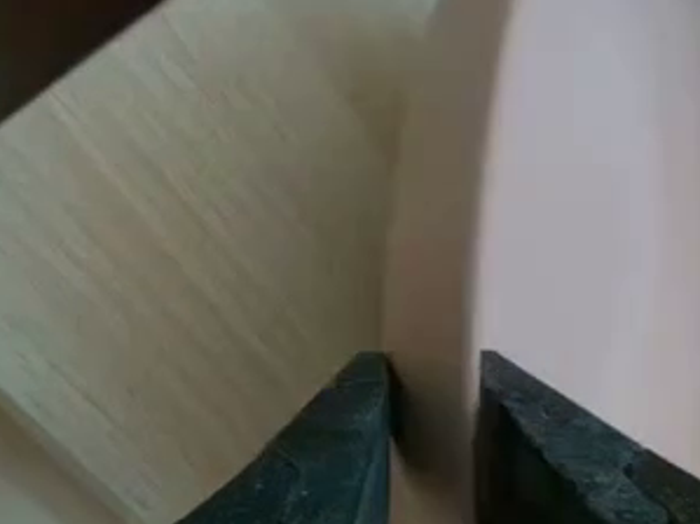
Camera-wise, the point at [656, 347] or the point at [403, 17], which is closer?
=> the point at [403, 17]
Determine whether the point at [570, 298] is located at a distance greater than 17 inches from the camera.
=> no
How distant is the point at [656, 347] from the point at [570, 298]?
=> 1.8 inches
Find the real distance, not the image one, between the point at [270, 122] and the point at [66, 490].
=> 3.6 inches
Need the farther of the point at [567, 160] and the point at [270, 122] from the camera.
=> the point at [567, 160]
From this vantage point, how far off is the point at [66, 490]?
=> 6.5 inches
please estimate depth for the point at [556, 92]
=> 6.9 inches
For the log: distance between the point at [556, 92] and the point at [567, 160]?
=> 0.8 inches
